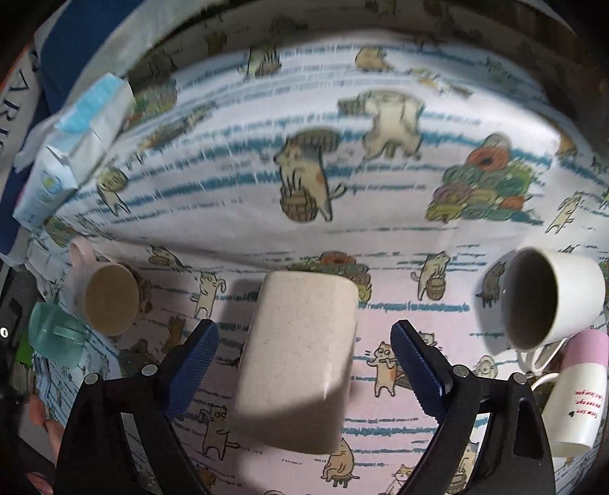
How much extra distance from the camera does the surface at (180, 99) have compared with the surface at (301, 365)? 2.3 cm.
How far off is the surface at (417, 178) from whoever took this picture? 9.7 cm.
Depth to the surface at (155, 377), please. 6.1 cm.
